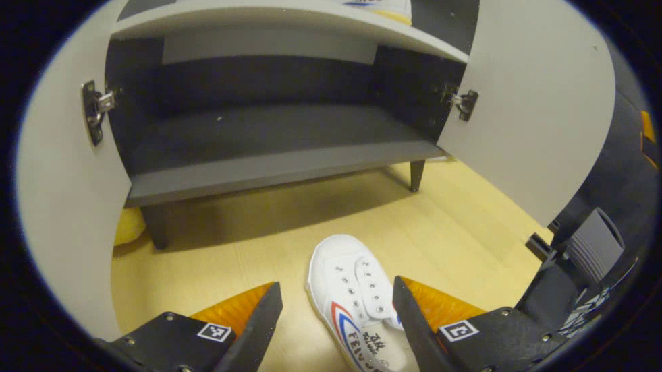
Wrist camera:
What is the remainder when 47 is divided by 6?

Five

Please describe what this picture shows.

A gripper with orange-lined fingers is positioned over a white sneaker with red and blue stripes, in front of an open cabinet with white doors.

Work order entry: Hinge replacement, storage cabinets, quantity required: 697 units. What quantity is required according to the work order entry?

The work order entry requires 697 units.

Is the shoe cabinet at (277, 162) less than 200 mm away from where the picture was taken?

Nope.

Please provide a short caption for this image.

Gripper approaching a sneaker before an open cabinet

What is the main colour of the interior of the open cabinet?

Dark grey

